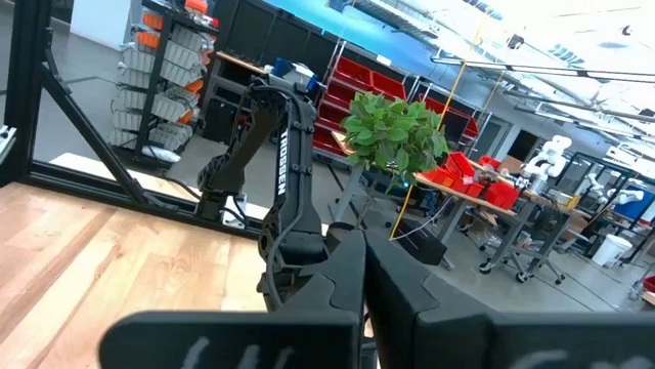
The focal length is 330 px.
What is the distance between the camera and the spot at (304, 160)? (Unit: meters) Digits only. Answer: 0.426
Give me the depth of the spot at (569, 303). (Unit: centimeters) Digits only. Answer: 340.1
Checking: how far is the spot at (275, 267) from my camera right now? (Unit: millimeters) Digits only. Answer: 366
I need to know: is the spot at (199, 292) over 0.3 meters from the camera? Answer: yes
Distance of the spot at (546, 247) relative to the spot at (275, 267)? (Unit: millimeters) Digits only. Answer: 3761
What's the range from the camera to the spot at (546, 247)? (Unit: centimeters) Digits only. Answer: 332.9
